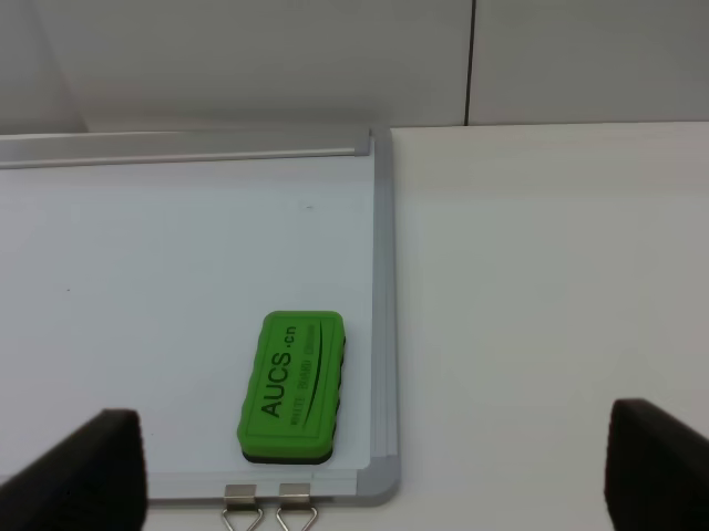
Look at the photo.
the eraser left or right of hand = left
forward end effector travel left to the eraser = 0.263m
